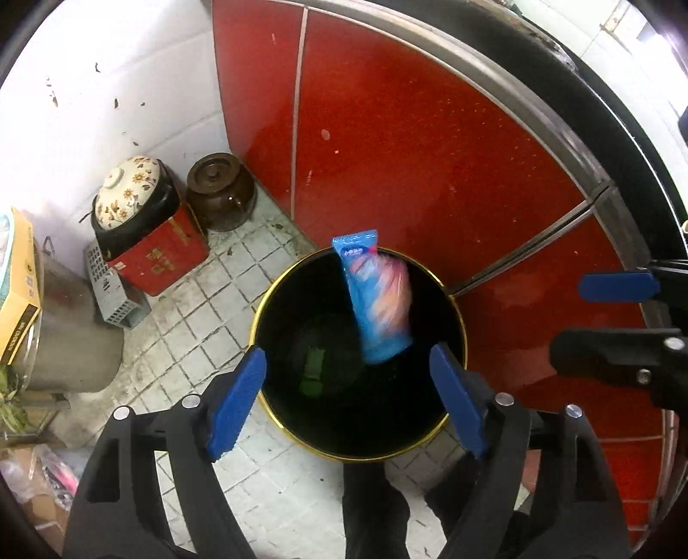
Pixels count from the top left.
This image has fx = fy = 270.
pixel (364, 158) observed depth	34.2 cm
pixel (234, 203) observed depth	69.8 cm
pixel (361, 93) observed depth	26.1 cm
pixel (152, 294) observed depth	67.3 cm
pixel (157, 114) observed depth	47.1 cm
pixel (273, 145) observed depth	52.7 cm
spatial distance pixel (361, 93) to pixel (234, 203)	55.4 cm
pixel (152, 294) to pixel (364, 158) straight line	75.2 cm
